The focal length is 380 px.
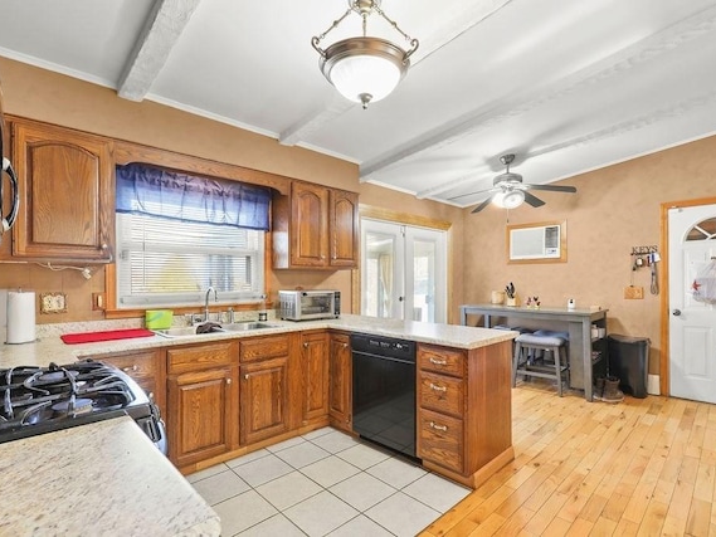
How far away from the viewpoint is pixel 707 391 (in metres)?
3.84

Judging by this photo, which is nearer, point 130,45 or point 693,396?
point 130,45

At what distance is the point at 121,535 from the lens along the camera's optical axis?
534 mm

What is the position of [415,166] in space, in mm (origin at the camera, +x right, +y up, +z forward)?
(652, 1146, 4276)

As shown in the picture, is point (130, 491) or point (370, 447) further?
point (370, 447)

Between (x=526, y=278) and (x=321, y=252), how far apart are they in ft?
10.3

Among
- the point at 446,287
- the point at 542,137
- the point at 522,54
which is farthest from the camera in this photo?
the point at 446,287

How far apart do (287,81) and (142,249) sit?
1.65 meters

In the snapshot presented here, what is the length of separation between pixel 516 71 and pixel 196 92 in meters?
2.25

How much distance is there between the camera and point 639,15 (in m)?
2.20

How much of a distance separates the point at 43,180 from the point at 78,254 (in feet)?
1.49

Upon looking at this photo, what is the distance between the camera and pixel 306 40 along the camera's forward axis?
7.29 ft

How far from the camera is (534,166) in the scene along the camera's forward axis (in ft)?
15.2

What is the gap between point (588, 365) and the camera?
12.8 feet

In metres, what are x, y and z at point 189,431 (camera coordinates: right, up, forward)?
(-1.07, -1.04, 2.43)

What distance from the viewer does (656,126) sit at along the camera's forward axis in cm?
368

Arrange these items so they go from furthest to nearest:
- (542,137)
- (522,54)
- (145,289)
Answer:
(542,137)
(145,289)
(522,54)

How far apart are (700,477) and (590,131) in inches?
116

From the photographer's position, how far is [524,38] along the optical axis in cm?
229

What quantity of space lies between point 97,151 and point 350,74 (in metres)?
1.77

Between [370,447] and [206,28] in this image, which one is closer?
[206,28]

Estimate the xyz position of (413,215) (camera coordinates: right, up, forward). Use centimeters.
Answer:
(74, 71, 508)

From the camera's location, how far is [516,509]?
2.09 m
